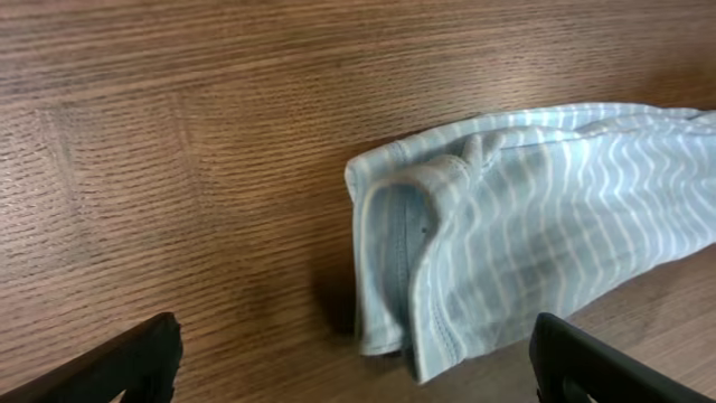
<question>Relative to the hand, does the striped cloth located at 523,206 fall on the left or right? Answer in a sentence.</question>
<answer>From the hand's current position, the striped cloth located at 523,206 is to the right.</answer>
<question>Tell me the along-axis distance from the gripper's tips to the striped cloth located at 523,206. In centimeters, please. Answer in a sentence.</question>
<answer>Only counting the approach direction, the striped cloth located at 523,206 is forward of the fingertip plane by 8.4 cm.</answer>
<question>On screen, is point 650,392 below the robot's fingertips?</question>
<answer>Yes.</answer>
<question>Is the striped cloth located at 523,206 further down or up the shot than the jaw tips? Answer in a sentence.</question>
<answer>In the shot, the striped cloth located at 523,206 appears further up.</answer>
